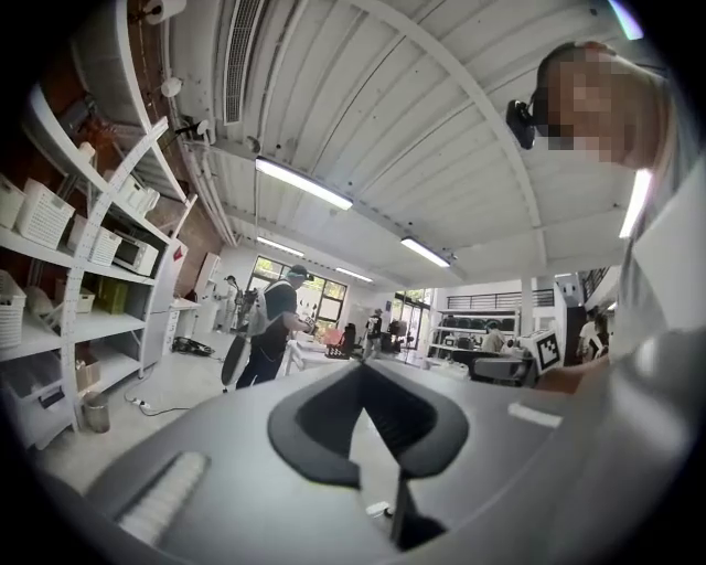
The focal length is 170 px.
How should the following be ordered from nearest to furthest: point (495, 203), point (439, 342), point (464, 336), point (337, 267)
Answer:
point (495, 203) → point (464, 336) → point (439, 342) → point (337, 267)

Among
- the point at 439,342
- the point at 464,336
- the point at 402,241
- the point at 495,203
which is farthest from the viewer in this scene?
the point at 439,342

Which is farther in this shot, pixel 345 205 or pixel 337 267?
pixel 337 267

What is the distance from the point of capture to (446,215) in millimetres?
2186

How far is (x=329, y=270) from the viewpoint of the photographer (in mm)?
5147

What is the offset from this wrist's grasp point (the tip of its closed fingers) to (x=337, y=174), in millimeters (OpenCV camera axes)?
(-265, -1444, 1834)

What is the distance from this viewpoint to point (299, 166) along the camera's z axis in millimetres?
1859

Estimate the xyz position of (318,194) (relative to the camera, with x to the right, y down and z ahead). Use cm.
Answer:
(-45.7, -103.1, 182.0)

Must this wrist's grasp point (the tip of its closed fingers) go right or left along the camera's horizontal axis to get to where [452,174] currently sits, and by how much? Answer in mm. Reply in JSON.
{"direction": "right", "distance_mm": 1074}

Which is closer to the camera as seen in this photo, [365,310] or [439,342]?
[439,342]

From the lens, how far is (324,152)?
1629mm

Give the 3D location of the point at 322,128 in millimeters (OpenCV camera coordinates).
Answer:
(-348, -1567, 1327)

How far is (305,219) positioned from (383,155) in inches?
82.10

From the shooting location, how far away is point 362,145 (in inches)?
57.89

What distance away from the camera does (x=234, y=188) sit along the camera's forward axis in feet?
7.959

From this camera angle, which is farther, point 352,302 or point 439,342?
point 352,302

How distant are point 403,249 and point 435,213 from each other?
1.337 meters

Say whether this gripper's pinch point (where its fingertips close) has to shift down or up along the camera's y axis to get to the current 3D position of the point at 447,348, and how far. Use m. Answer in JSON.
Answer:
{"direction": "down", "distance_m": 1.428}

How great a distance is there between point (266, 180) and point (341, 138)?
1487 millimetres

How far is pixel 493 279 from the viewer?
3.257 meters

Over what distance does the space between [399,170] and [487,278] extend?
132.73 inches

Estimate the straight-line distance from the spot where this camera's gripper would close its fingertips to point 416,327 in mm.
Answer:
5351

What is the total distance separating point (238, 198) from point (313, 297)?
326.2 centimetres

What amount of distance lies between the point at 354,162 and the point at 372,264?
3.169 m

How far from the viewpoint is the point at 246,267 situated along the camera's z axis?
4.667 meters

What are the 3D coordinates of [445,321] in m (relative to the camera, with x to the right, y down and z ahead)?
(2.132, 0.979, 3.676)

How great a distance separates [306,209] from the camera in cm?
281.5
